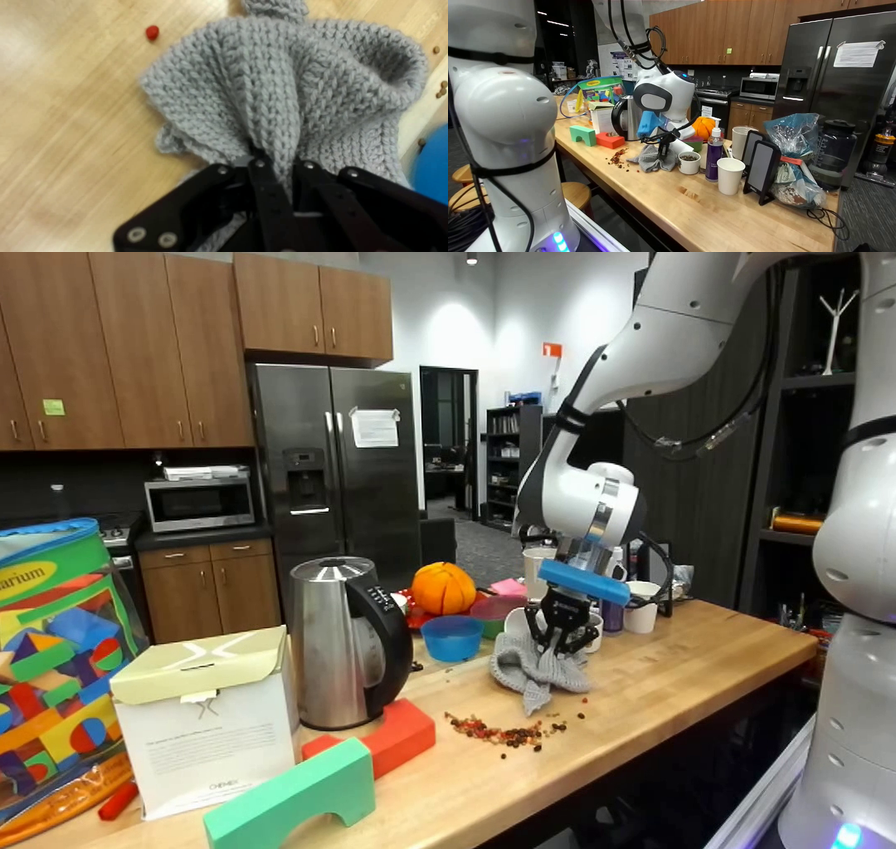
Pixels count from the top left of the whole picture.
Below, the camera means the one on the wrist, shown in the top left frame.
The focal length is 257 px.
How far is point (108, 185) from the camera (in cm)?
15.0
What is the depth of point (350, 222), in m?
0.081
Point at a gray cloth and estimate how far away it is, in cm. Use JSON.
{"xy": [206, 94], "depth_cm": 14.1}
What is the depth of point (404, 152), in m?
0.215
